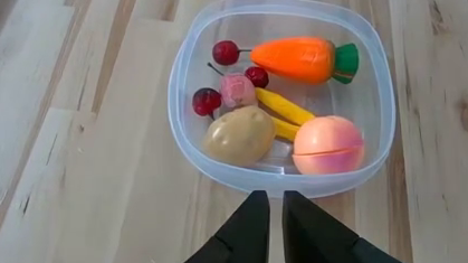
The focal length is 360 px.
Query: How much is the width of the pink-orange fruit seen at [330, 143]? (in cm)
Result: That'd be about 5.3 centimeters.
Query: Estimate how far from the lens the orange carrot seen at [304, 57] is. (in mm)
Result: Maybe 303 millimeters.
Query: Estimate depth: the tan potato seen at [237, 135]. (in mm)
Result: The depth is 272 millimeters.
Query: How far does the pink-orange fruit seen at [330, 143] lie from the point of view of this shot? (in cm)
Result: It's 27.0 centimeters away.
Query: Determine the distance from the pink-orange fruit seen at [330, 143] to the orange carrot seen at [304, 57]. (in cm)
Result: 8.1 centimeters
